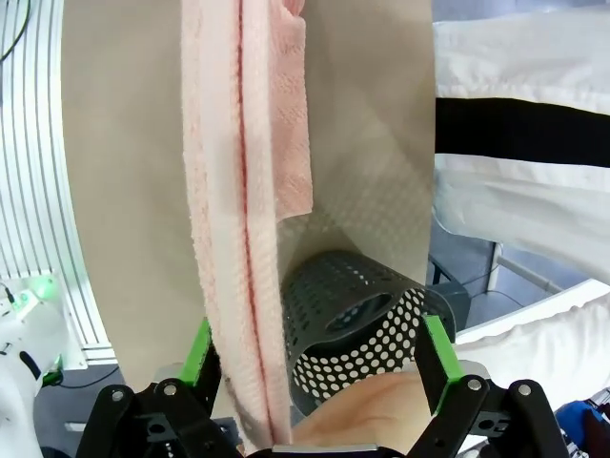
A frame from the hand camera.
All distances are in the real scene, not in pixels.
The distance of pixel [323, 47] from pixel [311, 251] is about 32.0cm.
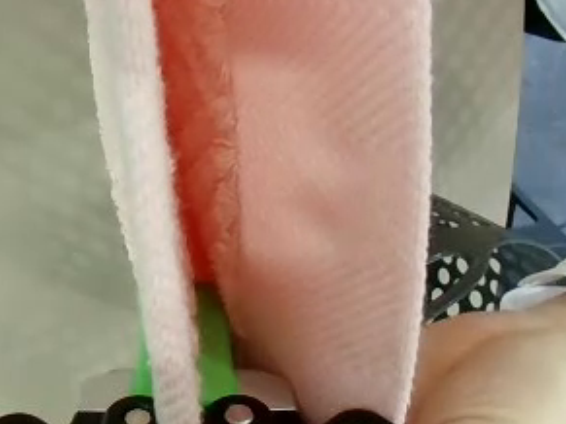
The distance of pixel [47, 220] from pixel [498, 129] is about 38.7cm.
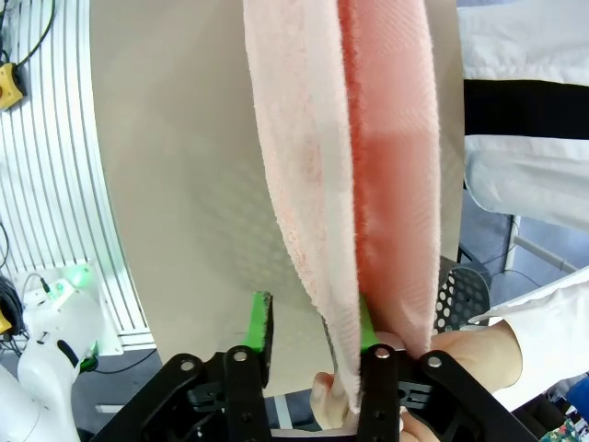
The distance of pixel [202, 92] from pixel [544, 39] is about 49.8cm.
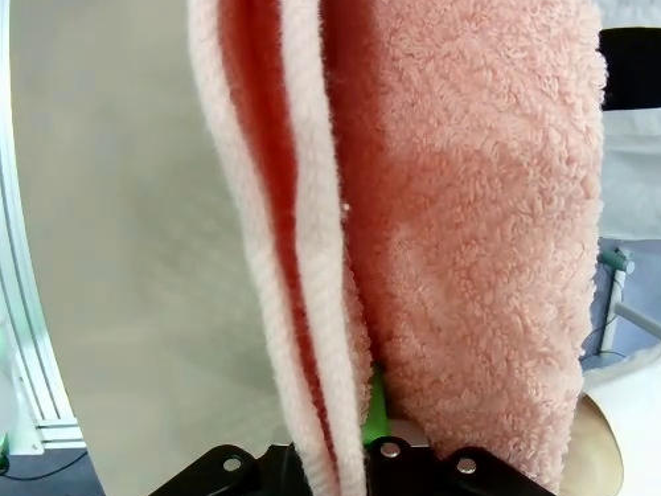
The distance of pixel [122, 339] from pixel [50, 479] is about 150.3cm.
